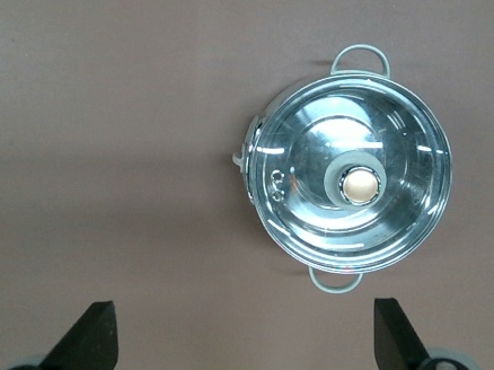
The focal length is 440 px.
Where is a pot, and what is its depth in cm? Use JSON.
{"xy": [343, 160], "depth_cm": 48.8}
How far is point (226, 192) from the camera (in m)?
0.653
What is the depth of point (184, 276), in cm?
66.7
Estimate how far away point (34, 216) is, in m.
0.652
